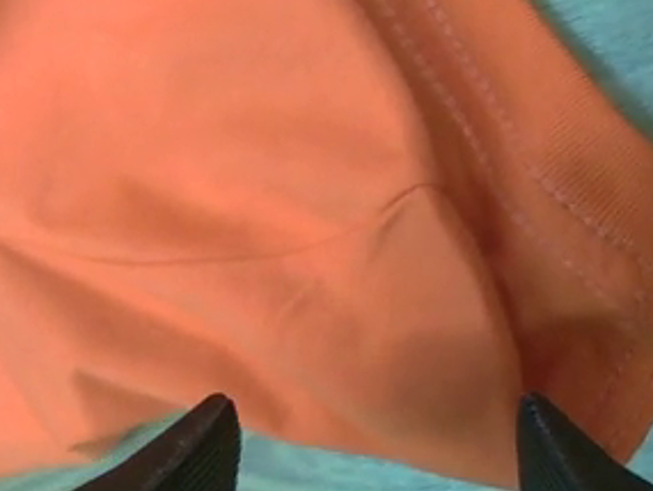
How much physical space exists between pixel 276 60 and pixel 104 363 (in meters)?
0.078

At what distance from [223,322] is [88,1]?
0.083 metres

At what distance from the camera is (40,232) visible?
22.8cm

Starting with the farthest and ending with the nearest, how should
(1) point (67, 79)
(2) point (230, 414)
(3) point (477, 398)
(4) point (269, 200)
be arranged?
1. (1) point (67, 79)
2. (4) point (269, 200)
3. (3) point (477, 398)
4. (2) point (230, 414)

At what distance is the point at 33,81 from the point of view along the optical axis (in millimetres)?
230

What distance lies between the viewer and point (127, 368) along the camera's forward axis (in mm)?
207

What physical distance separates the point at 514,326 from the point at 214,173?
7.5 cm

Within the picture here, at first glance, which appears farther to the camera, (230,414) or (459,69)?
(459,69)

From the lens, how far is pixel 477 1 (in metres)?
0.177

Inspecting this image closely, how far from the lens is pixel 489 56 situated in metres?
0.176

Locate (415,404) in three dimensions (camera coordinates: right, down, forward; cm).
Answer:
(1.8, 3.1, 17.4)

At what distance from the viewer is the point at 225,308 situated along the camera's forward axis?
19.7 centimetres

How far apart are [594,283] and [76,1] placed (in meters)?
0.137

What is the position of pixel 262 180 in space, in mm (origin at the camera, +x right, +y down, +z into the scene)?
(-13, -14, 195)

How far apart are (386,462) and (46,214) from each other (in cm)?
10.3

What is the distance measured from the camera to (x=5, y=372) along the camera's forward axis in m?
0.249

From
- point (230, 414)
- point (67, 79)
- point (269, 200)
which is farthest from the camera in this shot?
point (67, 79)

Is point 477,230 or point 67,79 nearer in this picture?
point 477,230

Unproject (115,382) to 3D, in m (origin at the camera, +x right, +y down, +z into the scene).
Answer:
(-0.048, 0.031, 0.208)

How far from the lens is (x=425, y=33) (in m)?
0.181

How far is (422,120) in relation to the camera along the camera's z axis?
17.7 cm

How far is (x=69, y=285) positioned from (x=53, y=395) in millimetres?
26

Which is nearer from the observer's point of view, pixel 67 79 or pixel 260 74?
pixel 260 74
